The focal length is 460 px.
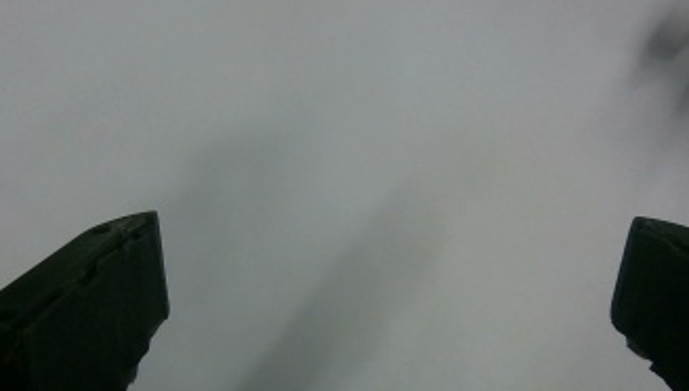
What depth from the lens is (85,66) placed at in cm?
24.5

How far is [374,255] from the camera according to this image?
223mm

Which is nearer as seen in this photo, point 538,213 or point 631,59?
point 538,213

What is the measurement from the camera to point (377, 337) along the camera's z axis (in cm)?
20.8

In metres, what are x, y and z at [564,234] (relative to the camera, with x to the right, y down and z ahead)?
(0.116, 0.021, 0.239)

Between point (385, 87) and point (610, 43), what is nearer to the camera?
point (385, 87)

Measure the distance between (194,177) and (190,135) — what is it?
0.94 inches

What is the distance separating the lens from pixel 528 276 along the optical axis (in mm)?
228

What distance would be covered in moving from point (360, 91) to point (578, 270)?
150 millimetres

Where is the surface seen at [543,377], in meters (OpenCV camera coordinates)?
(0.093, 0.085, 0.209)

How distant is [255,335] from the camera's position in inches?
7.98

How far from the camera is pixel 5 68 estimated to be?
0.239 metres

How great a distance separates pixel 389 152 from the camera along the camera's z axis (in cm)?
24.7

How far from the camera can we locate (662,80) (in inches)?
11.31

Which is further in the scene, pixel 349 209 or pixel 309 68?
pixel 309 68

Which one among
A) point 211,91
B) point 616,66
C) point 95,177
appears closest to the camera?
point 95,177

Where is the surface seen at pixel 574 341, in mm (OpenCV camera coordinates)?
(112, 71, 217)

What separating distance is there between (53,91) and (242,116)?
97 millimetres

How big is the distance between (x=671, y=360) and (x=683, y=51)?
30.6cm

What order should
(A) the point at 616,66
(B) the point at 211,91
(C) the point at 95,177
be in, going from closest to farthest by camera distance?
1. (C) the point at 95,177
2. (B) the point at 211,91
3. (A) the point at 616,66

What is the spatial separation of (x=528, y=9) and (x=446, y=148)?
0.403ft

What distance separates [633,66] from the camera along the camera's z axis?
289 mm

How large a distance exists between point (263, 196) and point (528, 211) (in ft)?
0.456
